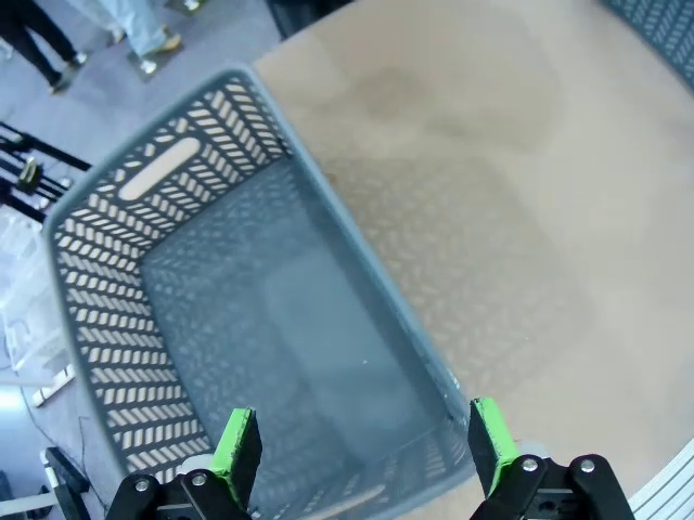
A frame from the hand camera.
Guess how far the spot at pixel (662,147) is from the lens.
288 mm
Guess how far the spot at pixel (69,326) is from the lens.
239 mm
Guess how far the spot at pixel (472,482) is from the lens.
272 mm
